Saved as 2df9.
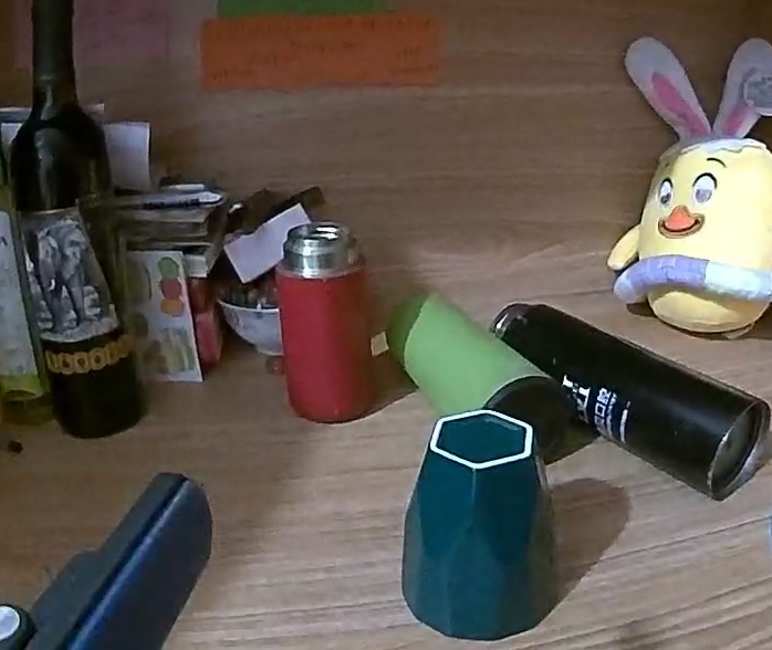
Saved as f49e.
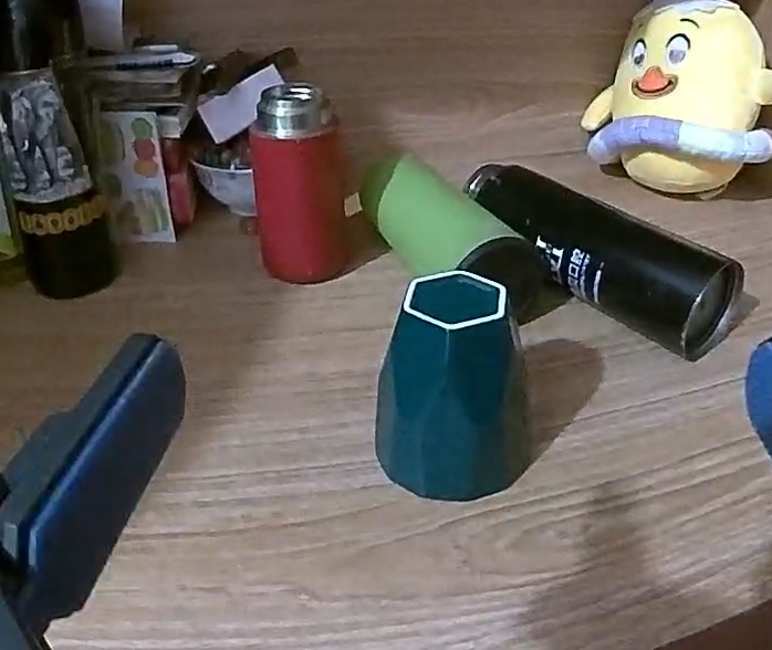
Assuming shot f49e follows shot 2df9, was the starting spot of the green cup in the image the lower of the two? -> yes
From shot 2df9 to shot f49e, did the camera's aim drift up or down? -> down
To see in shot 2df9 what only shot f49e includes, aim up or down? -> down
